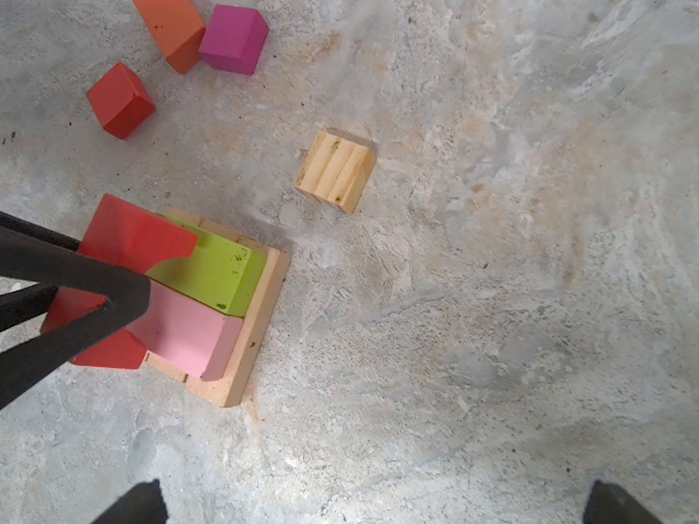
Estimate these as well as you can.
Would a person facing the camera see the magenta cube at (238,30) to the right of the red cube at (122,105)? no
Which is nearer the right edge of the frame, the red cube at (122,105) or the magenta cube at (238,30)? the magenta cube
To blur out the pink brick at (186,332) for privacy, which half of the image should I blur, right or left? left
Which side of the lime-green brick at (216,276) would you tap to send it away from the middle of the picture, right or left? right
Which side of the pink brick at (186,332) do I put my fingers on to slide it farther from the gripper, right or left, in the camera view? right
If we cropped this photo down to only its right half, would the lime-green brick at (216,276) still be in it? no
